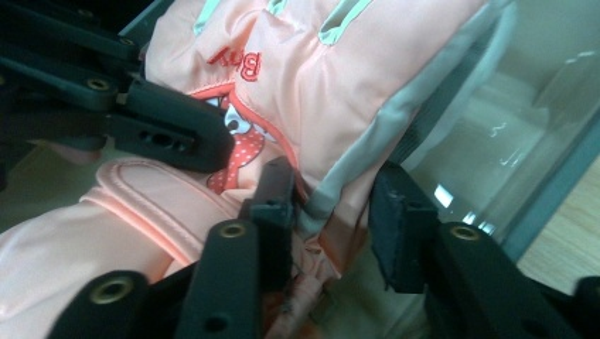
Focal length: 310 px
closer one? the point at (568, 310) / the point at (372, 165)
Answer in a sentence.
Between the point at (568, 310) and the point at (372, 165), the one that comes first in depth is the point at (568, 310).
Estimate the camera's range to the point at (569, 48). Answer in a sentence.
As far as I can tell, the point at (569, 48) is 14.3 centimeters from the camera.
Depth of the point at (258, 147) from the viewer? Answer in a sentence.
The point at (258, 147) lies at roughly 9.4 centimeters from the camera.
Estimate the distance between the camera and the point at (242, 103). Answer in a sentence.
The distance from the camera to the point at (242, 103) is 9.3 centimeters.
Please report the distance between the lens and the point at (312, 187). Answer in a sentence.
Looking through the camera, the point at (312, 187) is about 8.8 centimeters away.
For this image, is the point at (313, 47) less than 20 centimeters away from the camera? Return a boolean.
true
